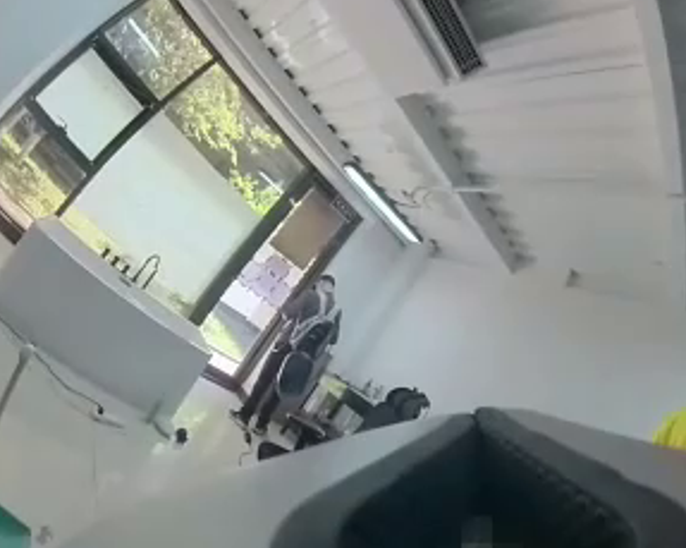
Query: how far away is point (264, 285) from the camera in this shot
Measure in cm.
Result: Point (264, 285) sits 741.9 cm from the camera.
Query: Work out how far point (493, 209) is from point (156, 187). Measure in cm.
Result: The segment joining point (493, 209) and point (156, 187) has a length of 556.7 cm.
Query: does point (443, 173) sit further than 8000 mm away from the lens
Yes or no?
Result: no
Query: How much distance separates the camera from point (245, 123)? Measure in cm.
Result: The range from the camera to point (245, 123) is 663.3 cm.
